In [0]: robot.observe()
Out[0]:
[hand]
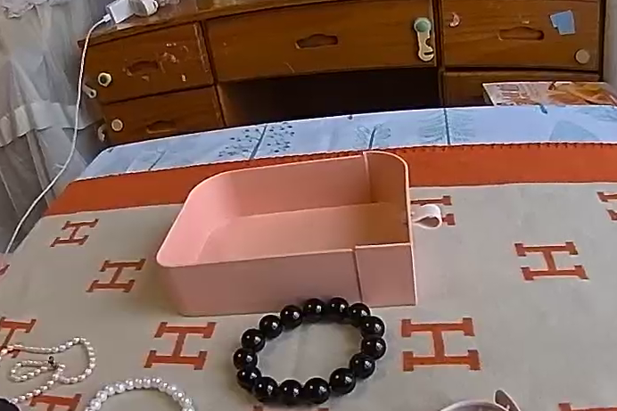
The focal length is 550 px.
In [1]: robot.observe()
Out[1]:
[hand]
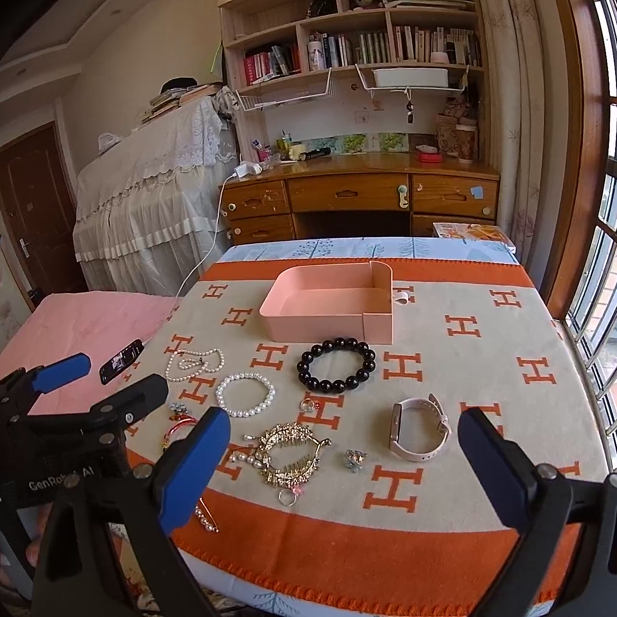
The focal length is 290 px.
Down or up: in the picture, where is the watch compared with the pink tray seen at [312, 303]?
down

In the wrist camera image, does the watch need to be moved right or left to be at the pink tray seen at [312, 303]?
left

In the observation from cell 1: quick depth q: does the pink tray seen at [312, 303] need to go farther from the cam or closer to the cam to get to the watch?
closer

